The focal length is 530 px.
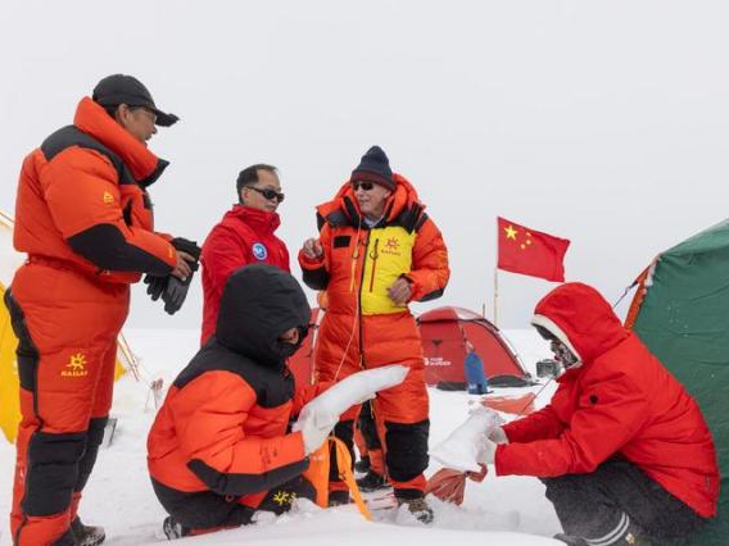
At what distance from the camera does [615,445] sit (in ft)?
6.93

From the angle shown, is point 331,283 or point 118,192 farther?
point 331,283

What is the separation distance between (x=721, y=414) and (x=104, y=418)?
3063mm

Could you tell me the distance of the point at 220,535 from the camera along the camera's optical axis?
152 centimetres

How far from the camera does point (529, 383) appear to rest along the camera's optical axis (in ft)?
31.7

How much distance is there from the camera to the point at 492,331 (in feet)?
33.1

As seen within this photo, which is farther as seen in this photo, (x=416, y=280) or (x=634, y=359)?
(x=416, y=280)

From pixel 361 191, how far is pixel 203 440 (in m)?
1.84

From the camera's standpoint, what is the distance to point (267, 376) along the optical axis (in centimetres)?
203

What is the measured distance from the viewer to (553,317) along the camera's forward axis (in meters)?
2.37

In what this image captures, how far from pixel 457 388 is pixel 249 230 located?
6.81 metres

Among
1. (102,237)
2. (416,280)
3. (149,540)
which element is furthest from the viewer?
(416,280)

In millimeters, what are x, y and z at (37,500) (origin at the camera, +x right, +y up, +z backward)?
(-1255, -875, -2036)

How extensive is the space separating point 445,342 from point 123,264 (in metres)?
8.06

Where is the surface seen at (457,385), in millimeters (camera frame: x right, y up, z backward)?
(1611, -1946, -9231)

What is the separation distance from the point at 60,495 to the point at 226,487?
0.80 meters

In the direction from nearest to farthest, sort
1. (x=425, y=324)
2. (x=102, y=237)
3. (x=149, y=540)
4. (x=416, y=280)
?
(x=102, y=237) < (x=149, y=540) < (x=416, y=280) < (x=425, y=324)

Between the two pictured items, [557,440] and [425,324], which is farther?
[425,324]

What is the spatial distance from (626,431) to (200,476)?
162cm

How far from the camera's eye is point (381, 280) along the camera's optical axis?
311 cm

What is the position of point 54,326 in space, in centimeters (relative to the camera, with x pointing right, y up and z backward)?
(-122, -21, -209)

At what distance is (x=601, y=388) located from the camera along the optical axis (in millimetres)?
2183
